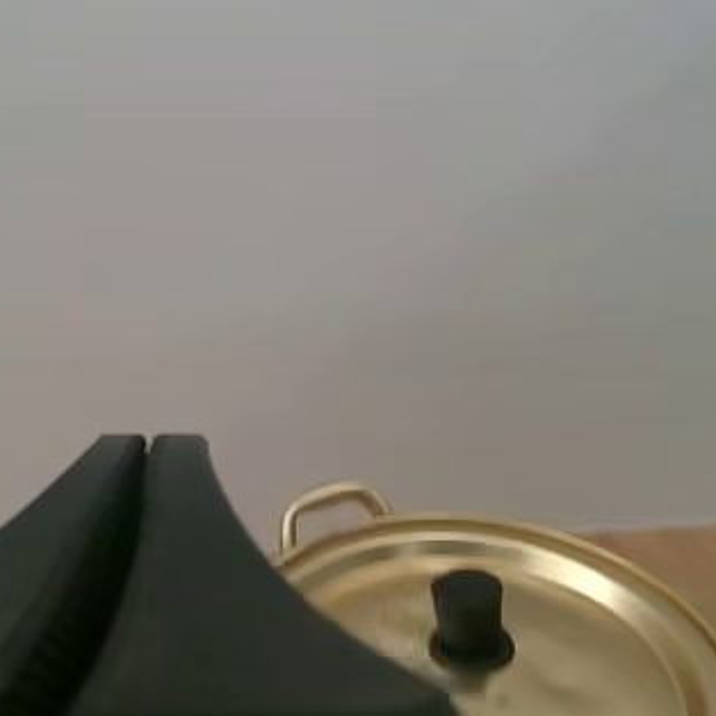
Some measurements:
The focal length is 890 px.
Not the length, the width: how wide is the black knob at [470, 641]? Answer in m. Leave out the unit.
0.020
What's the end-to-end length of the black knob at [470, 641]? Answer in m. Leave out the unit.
0.031
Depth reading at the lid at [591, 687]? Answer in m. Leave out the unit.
0.281
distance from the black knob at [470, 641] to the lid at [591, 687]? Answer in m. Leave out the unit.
0.040
